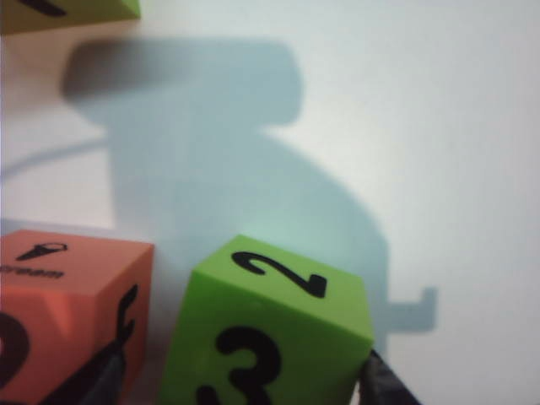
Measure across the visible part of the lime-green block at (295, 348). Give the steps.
Actual span: about 4.7 cm
Edges: (180, 313), (360, 368)
Apparent span = sqrt((360 - 180)^2 + (368 - 313)^2) = 188 px
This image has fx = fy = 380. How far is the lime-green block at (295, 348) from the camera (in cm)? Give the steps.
Distance from the camera = focal length * actual span / apparent span = 380 * 4.7 / 188 = 9.5 cm
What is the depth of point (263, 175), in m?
0.145
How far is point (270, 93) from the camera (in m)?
0.140
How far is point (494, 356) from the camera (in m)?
0.160
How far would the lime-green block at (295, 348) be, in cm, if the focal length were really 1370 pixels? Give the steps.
Distance from the camera = focal length * actual span / apparent span = 1370 * 4.7 / 188 = 34.2 cm
